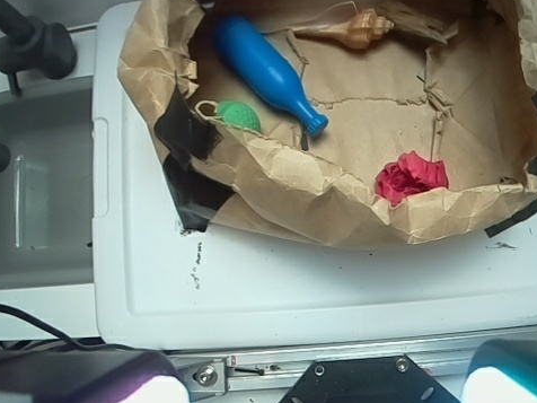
the blue bottle_width = 35 millimeters.
the paper basket camera distance = 184 millimeters.
distance the paper basket at (344, 208) to the blue bottle at (267, 75) = 149 millimeters.
